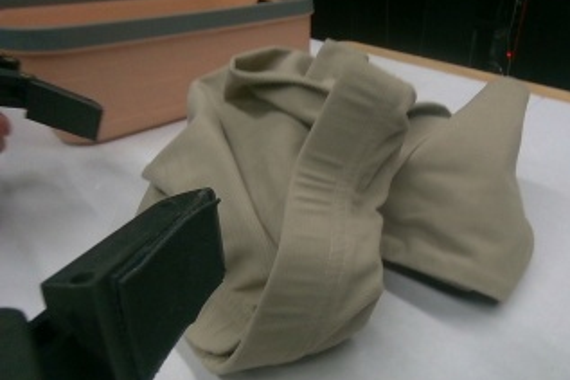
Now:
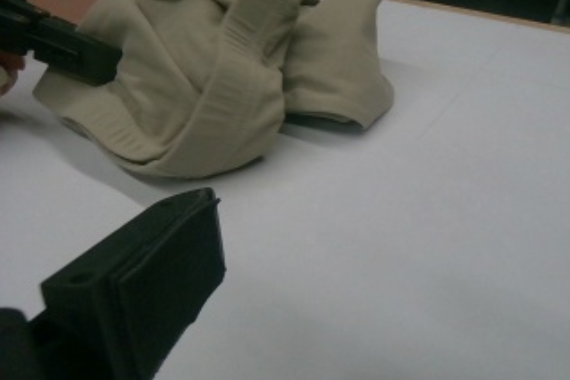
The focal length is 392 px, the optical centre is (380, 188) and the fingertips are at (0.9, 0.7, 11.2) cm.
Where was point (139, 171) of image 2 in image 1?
[220, 369]
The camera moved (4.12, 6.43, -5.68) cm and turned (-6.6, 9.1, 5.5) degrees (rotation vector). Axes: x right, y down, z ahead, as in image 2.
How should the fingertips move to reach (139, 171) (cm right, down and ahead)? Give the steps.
Match in image 1: (220, 369)
Lens distortion: small
Without the rotation = (220, 369) rotated by (6.6, -9.1, -5.5) degrees = (169, 346)
Parallax in y = 346 - 171 = 175 px
Pixels from centre = 346 - 188 = 158 px
Depth = (focal length * move down - pixels from centre * move ahead) / parallax = (392 * 6.43 - 158 * (-5.68)) / 175 = (2520.56 - (-897.44)) / 175 = 3418 / 175 = 19.5 cm
Right of the camera = (x - centre x) * depth / focal length = (139 - 380) * 19.5 / 392 = -12.0 cm
Down from the camera = (y - centre y) * depth / focal length = (171 - 188) * 19.5 / 392 = -0.8 cm
Offset = (right, down, depth) - fingertips = (-12.0, -0.8, 19.5) - (0.9, 0.7, 11.2) = (-12.9, -1.5, 8.3) cm
Would the fingertips close on that exact spot? no
